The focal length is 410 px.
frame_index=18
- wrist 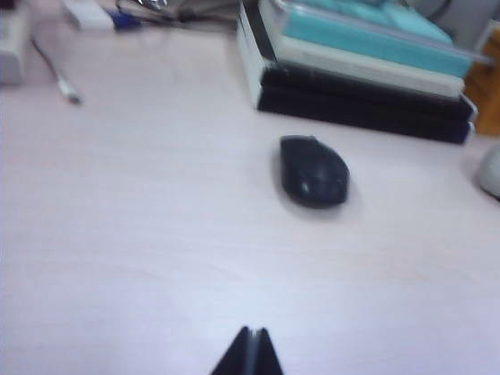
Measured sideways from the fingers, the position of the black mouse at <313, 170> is 2 cm to the right.
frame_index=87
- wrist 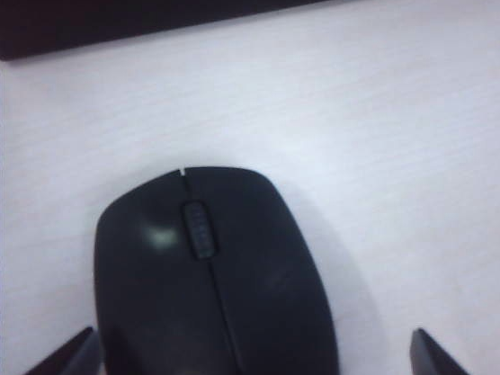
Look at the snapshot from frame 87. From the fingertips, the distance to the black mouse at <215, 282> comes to 2 cm.
